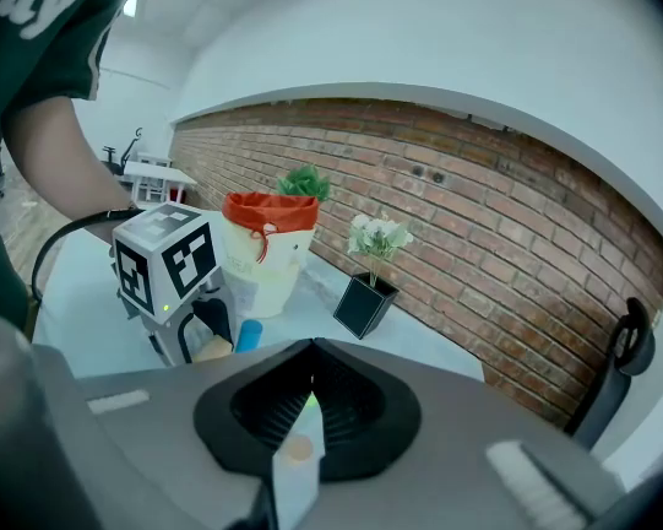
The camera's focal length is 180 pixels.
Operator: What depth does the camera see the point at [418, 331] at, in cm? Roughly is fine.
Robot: 52 centimetres
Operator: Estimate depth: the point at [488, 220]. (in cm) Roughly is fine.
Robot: 45 centimetres
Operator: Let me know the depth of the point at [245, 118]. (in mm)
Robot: 1013 millimetres
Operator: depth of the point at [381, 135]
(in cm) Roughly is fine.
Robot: 58 centimetres
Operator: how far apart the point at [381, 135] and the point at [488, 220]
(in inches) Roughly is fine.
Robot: 18 inches
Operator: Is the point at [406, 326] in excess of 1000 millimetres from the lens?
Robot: No
